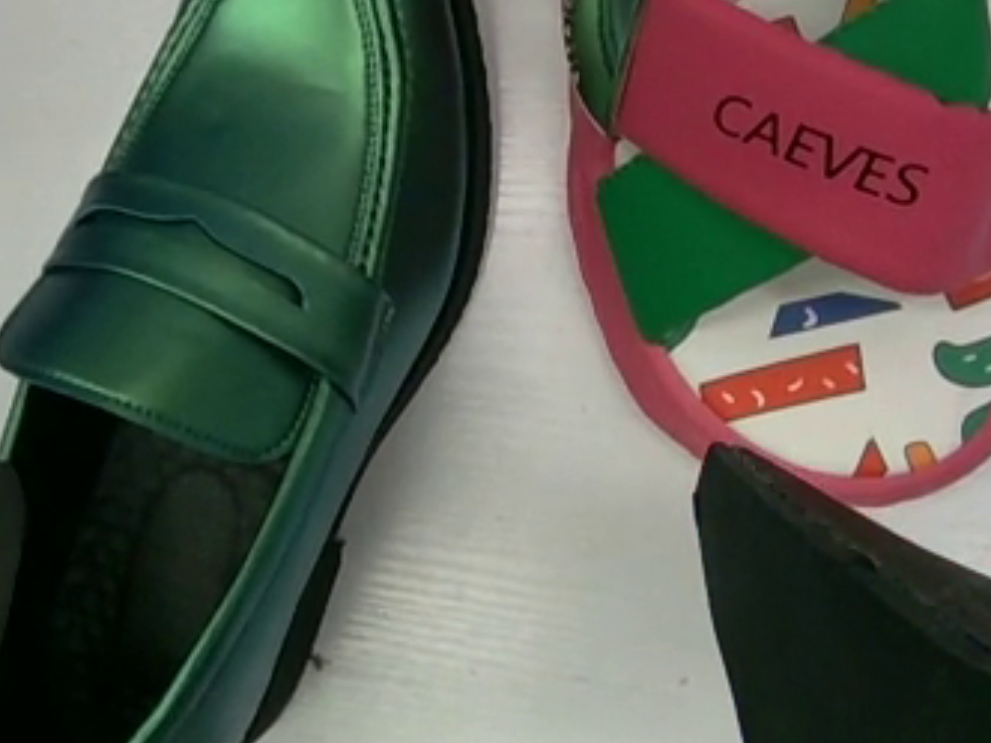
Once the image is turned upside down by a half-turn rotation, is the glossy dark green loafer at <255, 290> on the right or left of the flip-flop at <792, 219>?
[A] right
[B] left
A
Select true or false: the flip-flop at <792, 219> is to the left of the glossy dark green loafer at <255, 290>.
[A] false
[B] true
A
